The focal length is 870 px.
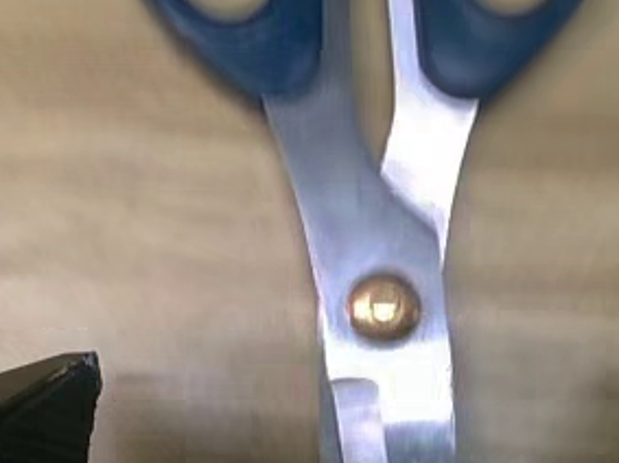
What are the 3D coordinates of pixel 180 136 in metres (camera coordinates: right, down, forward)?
(-0.018, -0.014, 0.126)

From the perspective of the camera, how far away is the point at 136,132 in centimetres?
12.7

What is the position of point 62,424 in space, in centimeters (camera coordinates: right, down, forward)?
(-2.6, 2.0, 9.0)

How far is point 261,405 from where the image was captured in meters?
0.118

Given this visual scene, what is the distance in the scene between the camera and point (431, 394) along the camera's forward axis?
115 millimetres

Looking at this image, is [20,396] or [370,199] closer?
[20,396]

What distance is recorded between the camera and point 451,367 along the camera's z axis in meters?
0.119

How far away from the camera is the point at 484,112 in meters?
0.128

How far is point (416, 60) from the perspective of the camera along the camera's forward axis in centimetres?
12.7

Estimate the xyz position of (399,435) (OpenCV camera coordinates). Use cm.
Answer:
(1.2, 2.7, 11.4)

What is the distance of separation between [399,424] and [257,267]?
0.097 ft

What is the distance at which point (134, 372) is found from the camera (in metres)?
0.119

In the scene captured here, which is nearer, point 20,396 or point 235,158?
point 20,396

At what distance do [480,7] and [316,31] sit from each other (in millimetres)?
24

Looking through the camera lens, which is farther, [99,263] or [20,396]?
[99,263]

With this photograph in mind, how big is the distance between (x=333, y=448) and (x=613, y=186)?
0.055 meters

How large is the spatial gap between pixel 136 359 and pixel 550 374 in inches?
2.26

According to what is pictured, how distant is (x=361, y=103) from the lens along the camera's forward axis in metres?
0.127

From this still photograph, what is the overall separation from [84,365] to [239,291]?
1.15 inches

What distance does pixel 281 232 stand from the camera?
4.84 inches
